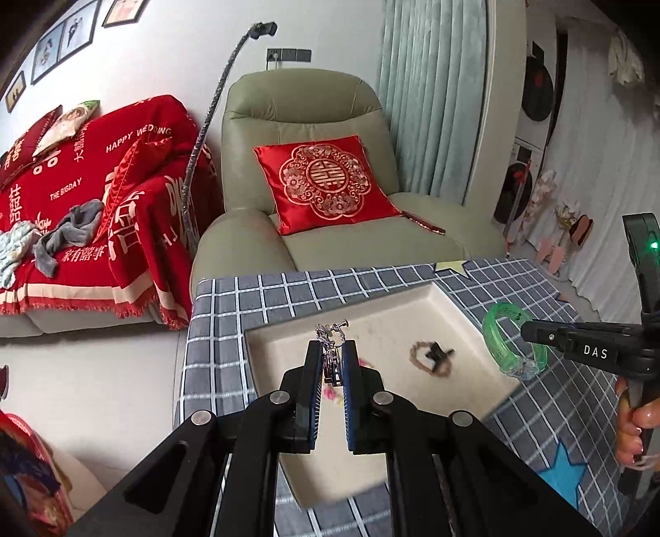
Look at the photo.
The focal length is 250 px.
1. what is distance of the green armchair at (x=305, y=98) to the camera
85.4 centimetres.
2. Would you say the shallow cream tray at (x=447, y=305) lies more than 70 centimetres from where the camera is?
No.
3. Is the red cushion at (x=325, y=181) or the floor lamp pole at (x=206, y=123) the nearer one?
The floor lamp pole.
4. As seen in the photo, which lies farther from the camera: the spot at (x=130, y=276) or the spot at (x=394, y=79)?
The spot at (x=394, y=79).
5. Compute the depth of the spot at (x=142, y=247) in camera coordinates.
60.2 centimetres.
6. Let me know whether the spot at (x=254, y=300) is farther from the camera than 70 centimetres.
No.
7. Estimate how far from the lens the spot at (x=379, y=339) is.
32.7 centimetres.
